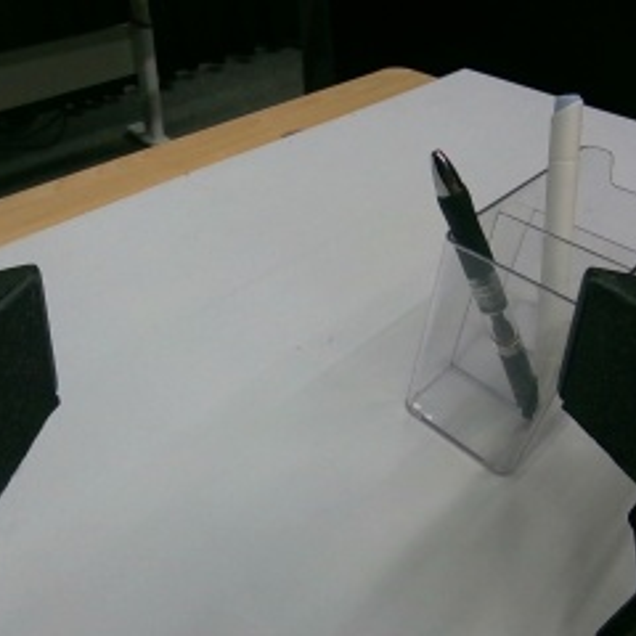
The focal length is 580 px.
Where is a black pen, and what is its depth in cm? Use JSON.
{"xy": [465, 231], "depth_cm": 22.1}
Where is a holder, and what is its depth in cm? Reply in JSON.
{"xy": [629, 229], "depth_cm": 28.9}
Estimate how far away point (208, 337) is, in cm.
33.3
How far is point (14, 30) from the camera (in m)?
1.881
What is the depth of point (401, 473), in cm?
26.6
